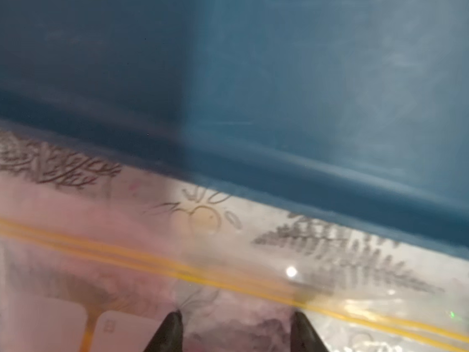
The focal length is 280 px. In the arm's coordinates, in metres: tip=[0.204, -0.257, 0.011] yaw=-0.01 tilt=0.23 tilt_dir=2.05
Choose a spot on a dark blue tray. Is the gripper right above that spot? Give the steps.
Dark blue tray: pixel (383, 68)
Where the gripper would land: (238, 321)
Offset right in the picture: about 0.036 m
Offset up in the picture: about 0.076 m
Picture right, in the arm's axes = (cos(yaw), sin(yaw)) = (cos(-0.01), sin(-0.01)) = (1.000, -0.010)
Picture up, in the arm's axes = (-sin(yaw), cos(yaw)) = (0.010, 1.000)
Move = offset right * picture right + offset up * picture up = 0.036 * (1.000, -0.010) + 0.076 * (0.010, 1.000) = (0.037, 0.076) m
Goal = tip + move = (0.204, -0.257) + (0.037, 0.076) = (0.241, -0.181) m
Distance to move = sqrt(0.037^2 + 0.076^2) = 0.085 m
Lined up (within 0.02 m)? 0.085 >= 0.02, so no
